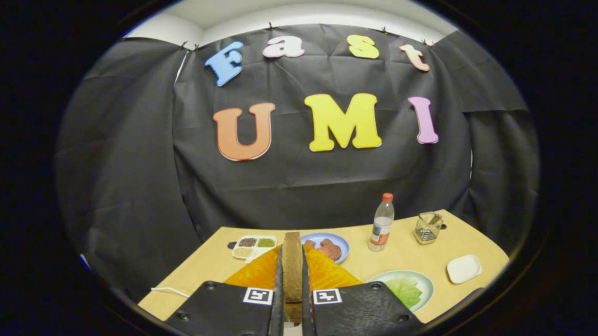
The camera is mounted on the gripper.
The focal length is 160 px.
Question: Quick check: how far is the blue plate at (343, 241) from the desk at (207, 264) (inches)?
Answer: 19.1 in

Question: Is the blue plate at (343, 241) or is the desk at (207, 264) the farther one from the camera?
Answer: the blue plate

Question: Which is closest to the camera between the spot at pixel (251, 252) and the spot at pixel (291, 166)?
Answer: the spot at pixel (251, 252)

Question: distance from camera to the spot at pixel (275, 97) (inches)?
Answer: 28.8 in

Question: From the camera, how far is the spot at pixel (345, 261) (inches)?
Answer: 16.4 in

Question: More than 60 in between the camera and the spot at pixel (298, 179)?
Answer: no

